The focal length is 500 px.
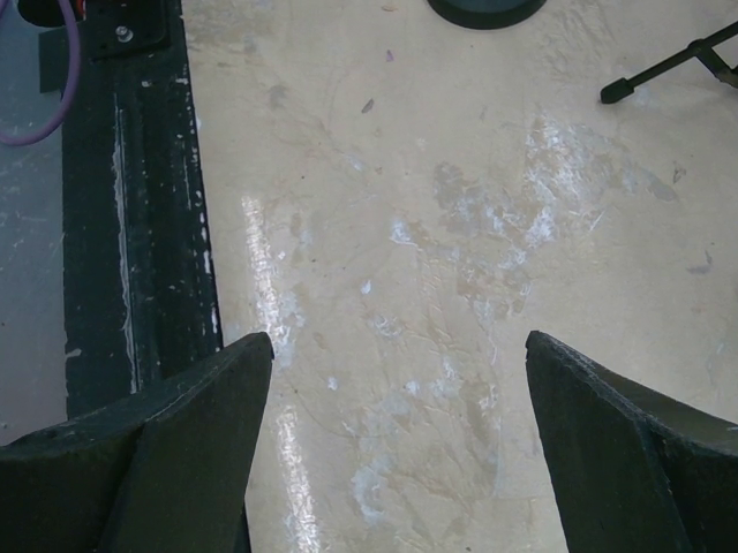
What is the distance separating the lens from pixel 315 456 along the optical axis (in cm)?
32.8

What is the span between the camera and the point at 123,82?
1.439 ft

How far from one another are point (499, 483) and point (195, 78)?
397 millimetres

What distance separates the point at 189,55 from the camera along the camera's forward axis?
0.444 metres

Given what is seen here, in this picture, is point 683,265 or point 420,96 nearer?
point 683,265

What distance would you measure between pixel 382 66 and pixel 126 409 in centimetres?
37.9

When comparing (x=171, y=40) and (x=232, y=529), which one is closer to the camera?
(x=232, y=529)

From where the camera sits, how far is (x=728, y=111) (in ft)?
1.160

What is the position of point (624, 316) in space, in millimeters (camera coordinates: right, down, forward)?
(171, 27, 323)

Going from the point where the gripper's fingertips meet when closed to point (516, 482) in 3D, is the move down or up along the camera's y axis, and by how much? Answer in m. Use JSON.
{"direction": "down", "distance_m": 0.100}

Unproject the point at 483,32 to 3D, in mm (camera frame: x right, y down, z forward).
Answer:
(94, -200, 406)

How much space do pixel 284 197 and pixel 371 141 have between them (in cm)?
8.1

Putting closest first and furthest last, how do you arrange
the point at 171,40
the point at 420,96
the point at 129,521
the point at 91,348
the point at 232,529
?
the point at 129,521
the point at 232,529
the point at 91,348
the point at 420,96
the point at 171,40

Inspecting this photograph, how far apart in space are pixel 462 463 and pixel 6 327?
343 mm

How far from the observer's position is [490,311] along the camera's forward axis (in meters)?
0.338

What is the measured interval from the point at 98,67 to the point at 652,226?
0.467 m

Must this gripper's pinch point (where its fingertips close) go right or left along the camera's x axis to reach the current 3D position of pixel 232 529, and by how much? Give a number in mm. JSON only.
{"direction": "left", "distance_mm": 40}

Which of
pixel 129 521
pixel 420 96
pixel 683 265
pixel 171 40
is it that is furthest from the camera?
pixel 171 40

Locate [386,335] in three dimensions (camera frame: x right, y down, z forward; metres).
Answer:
(0.013, 0.041, 0.344)

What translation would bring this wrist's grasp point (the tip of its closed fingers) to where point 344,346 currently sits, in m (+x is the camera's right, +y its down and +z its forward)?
(-0.024, 0.020, 0.199)

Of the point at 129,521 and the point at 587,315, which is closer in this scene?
the point at 129,521

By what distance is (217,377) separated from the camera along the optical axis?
0.353 feet

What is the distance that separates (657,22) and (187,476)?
46.0cm

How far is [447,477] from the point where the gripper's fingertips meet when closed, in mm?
196

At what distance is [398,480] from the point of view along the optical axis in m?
0.315

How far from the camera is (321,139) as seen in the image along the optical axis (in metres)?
0.398

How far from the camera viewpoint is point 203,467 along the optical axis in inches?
3.94
